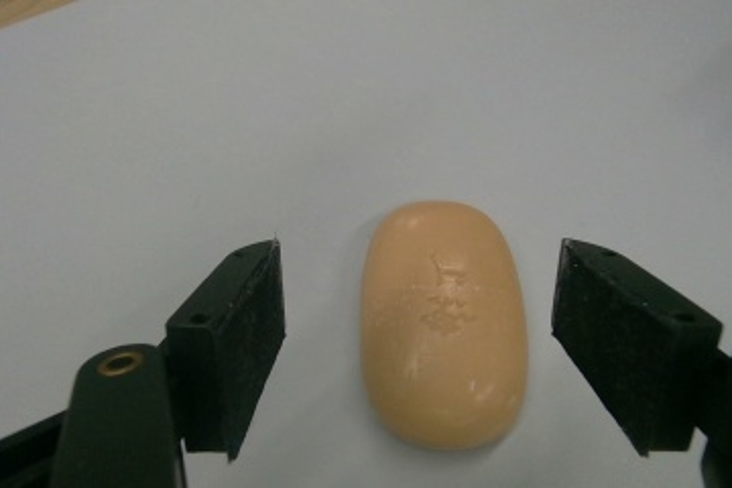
Q1. What's the soap bar at (444,322)'s width? Roughly is fine.
A1. 6 centimeters

Q2. How long would the soap bar at (444,322) be if I held it up to a ruler? Roughly is fine.
A2. 9 centimeters

